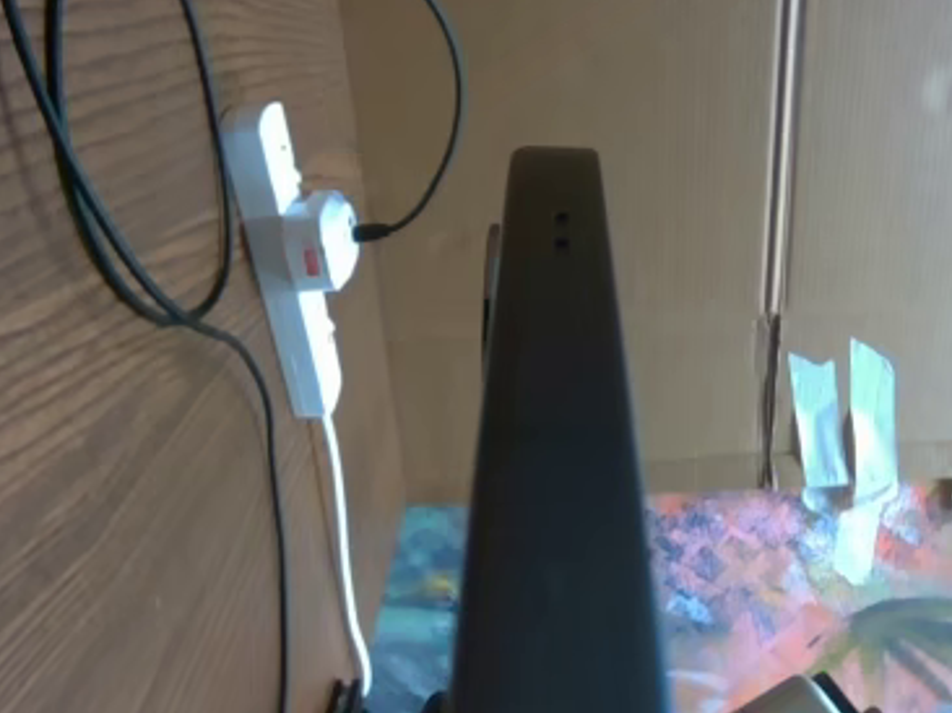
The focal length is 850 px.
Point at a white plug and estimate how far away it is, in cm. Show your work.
Position in the image: (300, 227)
Opposite edges: (257, 269), (355, 244)
Apparent size = √((355 - 257)² + (269 - 244)²) = 101 px
Actual size ≈ 6.2 cm
Distance from the camera = focal length × actual size / apparent size = 850 × 6.2 / 101 = 52.2 cm
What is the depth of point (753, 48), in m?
0.85
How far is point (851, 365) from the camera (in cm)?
99.9
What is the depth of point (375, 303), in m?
0.92
